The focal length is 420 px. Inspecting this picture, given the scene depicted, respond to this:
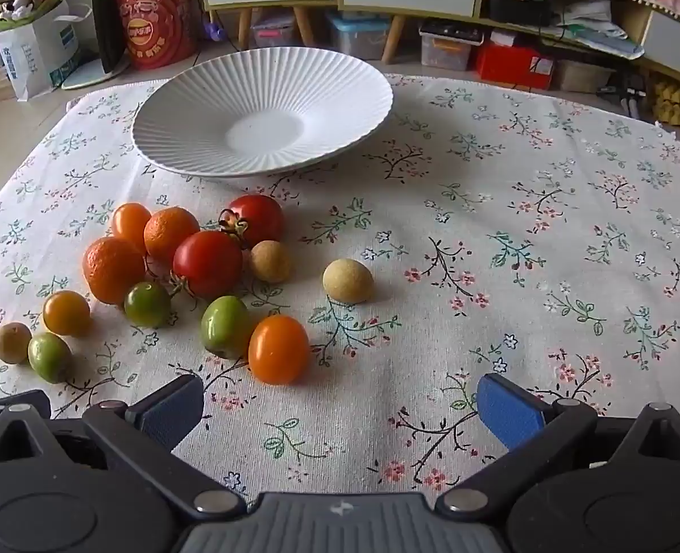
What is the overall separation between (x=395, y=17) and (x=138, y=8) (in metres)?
0.788

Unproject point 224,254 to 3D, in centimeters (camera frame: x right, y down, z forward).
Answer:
(-6.4, -1.2, 22.9)

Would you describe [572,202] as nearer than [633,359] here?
No

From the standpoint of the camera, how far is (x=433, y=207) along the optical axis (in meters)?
0.282

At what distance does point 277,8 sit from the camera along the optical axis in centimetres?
106.7

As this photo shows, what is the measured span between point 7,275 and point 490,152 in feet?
1.339

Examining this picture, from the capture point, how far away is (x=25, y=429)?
2.58 inches

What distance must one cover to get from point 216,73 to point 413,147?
198 mm

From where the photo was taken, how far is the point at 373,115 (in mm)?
296

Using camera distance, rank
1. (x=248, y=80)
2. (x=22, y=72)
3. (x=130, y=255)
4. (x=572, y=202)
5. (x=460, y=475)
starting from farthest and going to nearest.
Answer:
(x=22, y=72)
(x=248, y=80)
(x=572, y=202)
(x=130, y=255)
(x=460, y=475)

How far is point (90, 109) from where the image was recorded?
15.87 inches

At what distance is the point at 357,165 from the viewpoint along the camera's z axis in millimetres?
312

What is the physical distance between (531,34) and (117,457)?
4.310 ft

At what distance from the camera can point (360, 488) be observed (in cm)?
17.5

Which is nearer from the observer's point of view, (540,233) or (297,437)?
(297,437)

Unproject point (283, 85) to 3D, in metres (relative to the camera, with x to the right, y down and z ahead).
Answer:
(-0.052, -0.177, 0.362)

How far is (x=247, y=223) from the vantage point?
0.239 metres

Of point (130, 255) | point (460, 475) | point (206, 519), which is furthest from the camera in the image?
point (130, 255)

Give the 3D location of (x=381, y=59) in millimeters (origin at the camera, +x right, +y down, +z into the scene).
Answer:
(124, -653, 1154)

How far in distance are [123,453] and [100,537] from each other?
0.024m

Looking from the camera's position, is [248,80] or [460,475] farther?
[248,80]

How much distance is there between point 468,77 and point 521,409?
1.214 metres

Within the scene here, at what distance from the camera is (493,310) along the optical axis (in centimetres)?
23.7
